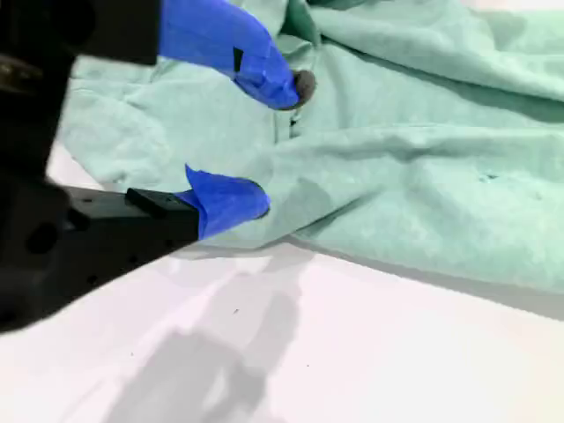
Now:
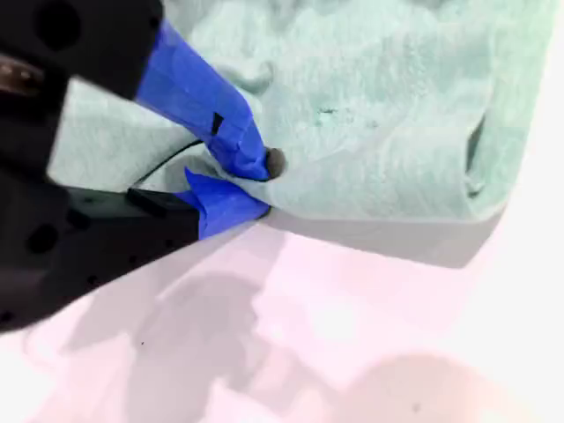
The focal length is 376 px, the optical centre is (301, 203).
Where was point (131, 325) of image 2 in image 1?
[256, 335]
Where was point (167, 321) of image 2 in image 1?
[294, 333]
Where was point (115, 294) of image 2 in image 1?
[239, 305]
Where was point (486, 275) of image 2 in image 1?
out of view
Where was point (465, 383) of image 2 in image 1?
out of view
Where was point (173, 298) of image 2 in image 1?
[300, 312]
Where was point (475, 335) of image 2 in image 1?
out of view
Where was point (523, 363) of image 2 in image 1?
out of view
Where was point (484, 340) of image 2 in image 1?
out of view
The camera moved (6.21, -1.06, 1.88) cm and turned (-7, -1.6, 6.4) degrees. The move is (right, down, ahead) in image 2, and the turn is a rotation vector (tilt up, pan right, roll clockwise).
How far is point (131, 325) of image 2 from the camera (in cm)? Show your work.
Same point in image 1: (256, 335)
Lens distortion: too large to triangulate
Estimated depth ≈ 16.2 cm
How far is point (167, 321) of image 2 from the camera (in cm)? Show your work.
Same point in image 1: (294, 333)
Lens distortion: too large to triangulate
Estimated depth ≈ 15.6 cm
